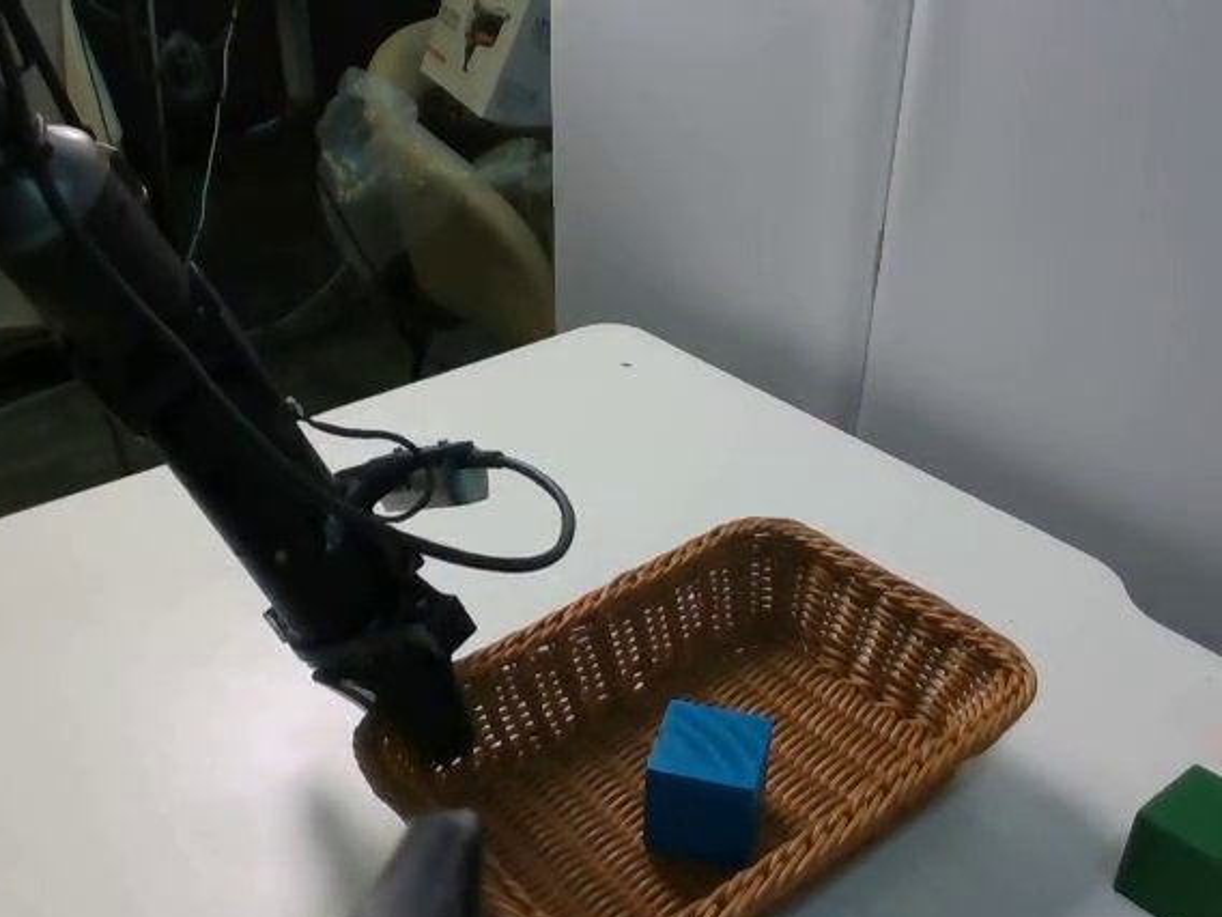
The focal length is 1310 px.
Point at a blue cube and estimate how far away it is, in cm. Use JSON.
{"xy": [708, 782], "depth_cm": 57.8}
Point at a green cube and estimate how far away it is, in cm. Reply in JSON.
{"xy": [1180, 851], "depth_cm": 57.3}
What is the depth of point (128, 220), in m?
0.478
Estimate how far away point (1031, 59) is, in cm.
80.7
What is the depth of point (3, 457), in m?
2.451
